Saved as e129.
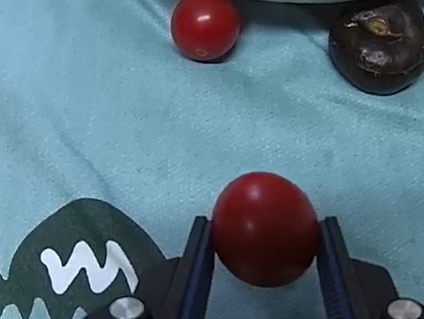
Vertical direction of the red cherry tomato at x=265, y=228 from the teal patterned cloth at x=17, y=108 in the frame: down
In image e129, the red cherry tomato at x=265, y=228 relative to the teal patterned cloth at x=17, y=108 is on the right.
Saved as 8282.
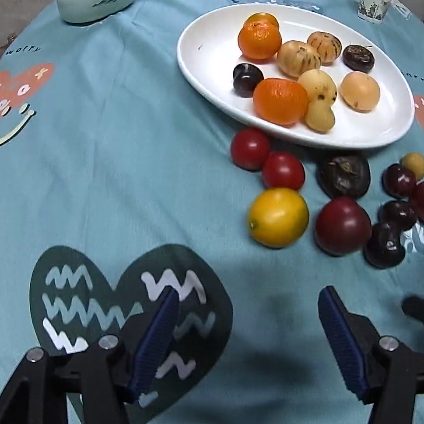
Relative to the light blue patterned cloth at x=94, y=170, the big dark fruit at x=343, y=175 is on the right in the image.
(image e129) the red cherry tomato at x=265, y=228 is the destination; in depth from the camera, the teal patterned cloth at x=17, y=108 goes closer
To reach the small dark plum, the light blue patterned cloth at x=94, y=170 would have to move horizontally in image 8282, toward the right.
